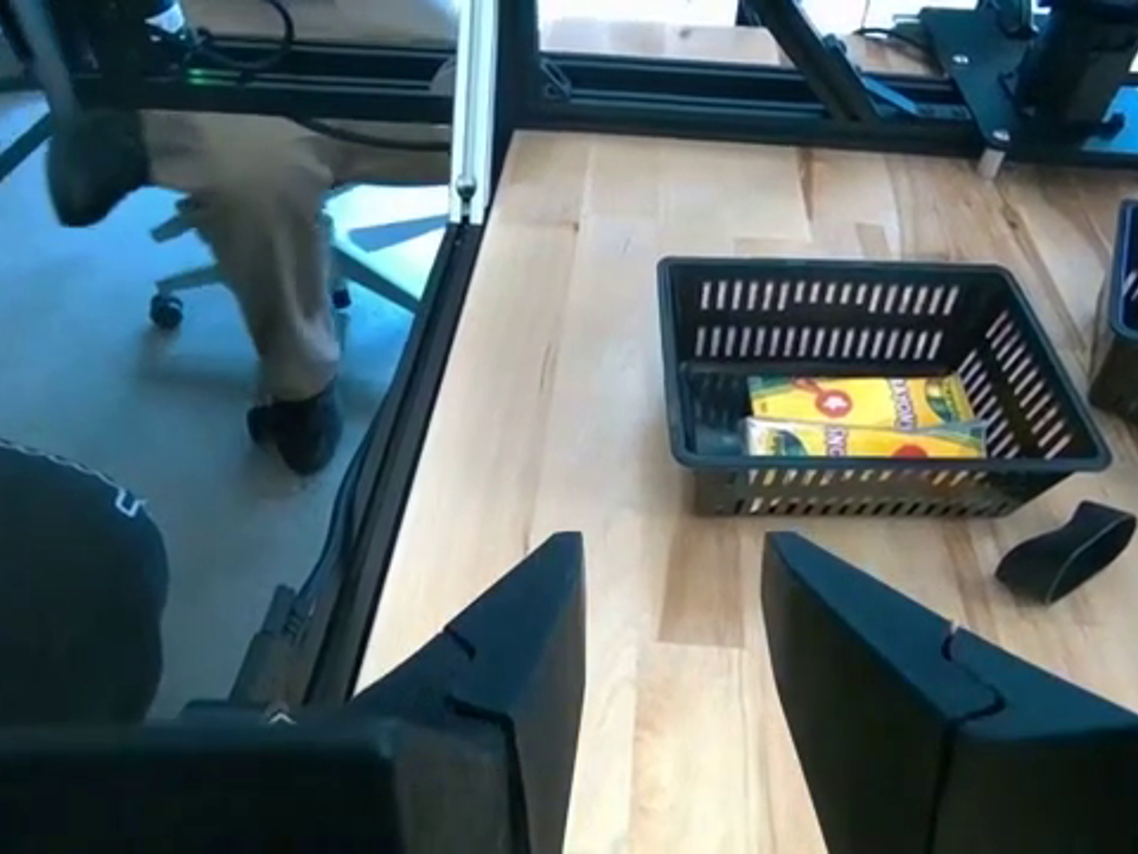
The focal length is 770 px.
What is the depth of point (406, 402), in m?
0.35
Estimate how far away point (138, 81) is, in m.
0.50
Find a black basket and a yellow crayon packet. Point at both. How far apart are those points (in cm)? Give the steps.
Black basket: at (766, 319), depth ≈ 34.6 cm
Yellow crayon packet: at (776, 437), depth ≈ 30.1 cm
Gap in the image plane ≈ 5.3 cm
Depth gap = 34.6 − 30.1 = 4.5 cm
Total distance = √(gap in the image plane² + depth gap²) = √(5.3² + 4.5²) = 7.0 cm
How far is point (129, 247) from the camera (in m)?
1.73
